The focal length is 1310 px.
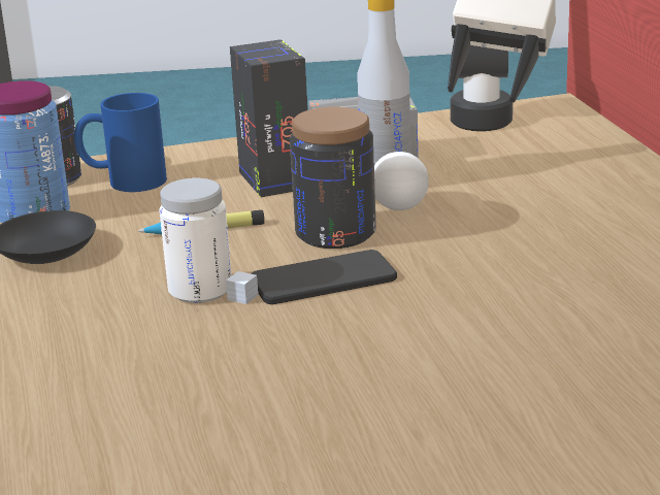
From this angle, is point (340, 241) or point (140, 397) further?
point (340, 241)

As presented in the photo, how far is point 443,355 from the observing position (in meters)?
1.192

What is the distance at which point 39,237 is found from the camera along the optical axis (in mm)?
1457

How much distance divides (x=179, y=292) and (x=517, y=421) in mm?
385

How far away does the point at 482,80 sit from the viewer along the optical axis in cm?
170.4

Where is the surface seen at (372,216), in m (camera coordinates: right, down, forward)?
(0.046, -0.034, 1.416)

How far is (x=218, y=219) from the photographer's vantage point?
4.192ft

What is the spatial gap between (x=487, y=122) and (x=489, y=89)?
0.142 ft

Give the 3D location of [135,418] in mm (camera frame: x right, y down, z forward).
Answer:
(-165, 145, 1120)

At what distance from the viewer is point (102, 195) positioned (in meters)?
1.575

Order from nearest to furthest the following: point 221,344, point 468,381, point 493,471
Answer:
point 493,471 < point 468,381 < point 221,344

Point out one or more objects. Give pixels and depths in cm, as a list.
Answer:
- jar (333, 177): 136.8 cm
- block (241, 287): 129.5 cm
- bottle (385, 83): 148.5 cm

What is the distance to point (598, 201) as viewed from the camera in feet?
4.899

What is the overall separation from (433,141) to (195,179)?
0.475m

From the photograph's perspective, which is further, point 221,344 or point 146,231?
point 146,231

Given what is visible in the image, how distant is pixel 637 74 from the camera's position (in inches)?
64.49

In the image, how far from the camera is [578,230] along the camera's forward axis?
1.424 metres

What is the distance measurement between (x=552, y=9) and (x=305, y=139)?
0.284 meters
